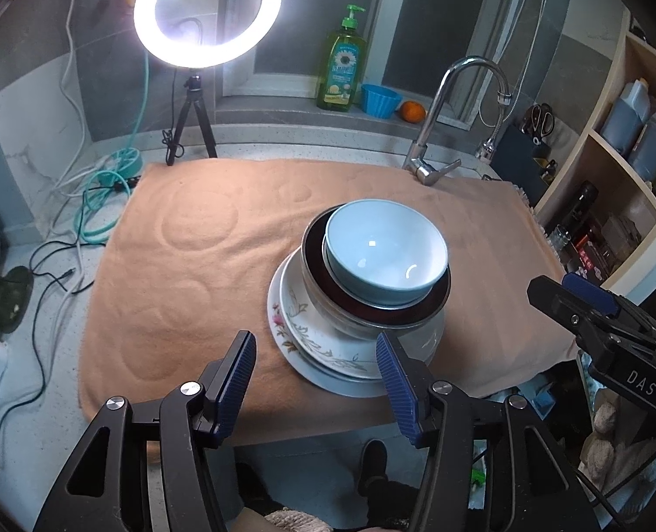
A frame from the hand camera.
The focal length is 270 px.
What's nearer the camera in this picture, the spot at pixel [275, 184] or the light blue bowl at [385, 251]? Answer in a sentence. Of the two, the spot at pixel [275, 184] and the light blue bowl at [385, 251], the one nearest the camera is the light blue bowl at [385, 251].
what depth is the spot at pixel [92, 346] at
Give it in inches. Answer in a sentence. Looking through the camera, the spot at pixel [92, 346] is about 8.3 inches away.
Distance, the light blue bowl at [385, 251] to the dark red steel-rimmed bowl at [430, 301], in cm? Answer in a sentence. The distance of the light blue bowl at [385, 251] from the dark red steel-rimmed bowl at [430, 301] is about 6.0 centimetres.
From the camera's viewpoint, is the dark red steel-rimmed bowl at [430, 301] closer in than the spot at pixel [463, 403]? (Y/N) N
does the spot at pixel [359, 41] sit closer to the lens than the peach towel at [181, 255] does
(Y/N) N
